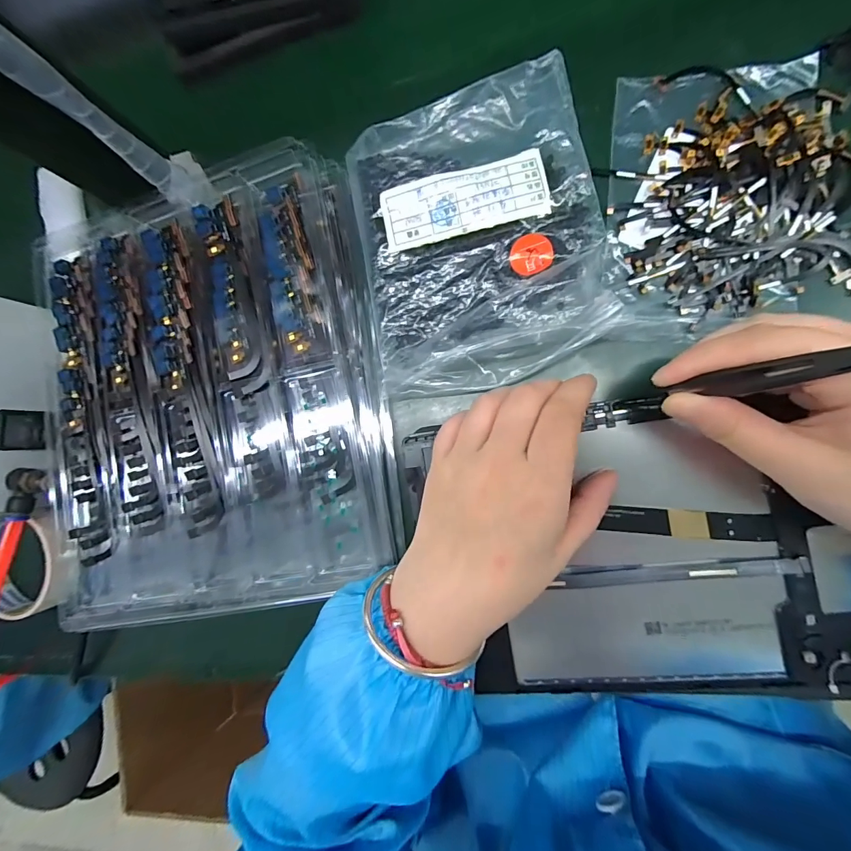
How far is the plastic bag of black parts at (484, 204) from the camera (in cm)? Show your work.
Edges: (442, 97), (513, 383)
Real size ≈ 17.3 cm
Size in the image = √((513 - 442)² + (383 - 97)²) = 295 px
Focal length ≈ 400 px
Depth = focal length × real size / size in the image = 400 × 17.3 / 295 = 23.5 cm
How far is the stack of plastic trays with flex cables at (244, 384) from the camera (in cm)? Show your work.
Edges: (221, 166), (221, 614)
Real size ≈ 28.6 cm
Size in the image = 614 - 166 = 448 px
Depth = focal length × real size / size in the image = 400 × 28.6 / 448 = 25.5 cm
